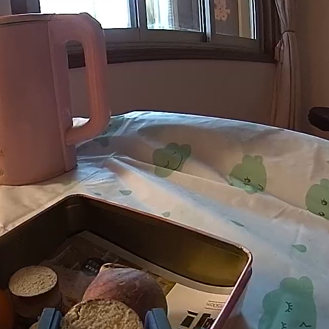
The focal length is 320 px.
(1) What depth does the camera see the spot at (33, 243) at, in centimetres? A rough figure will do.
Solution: 21
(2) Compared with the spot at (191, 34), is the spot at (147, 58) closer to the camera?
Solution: yes
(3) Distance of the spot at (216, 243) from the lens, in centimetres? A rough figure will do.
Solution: 19
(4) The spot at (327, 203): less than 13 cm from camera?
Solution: no
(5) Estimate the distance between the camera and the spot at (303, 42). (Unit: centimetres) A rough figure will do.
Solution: 219
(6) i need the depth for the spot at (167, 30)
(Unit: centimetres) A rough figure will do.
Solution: 151
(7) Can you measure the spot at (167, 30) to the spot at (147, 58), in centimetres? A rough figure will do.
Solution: 25
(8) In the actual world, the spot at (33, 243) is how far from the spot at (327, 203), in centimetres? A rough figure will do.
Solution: 29
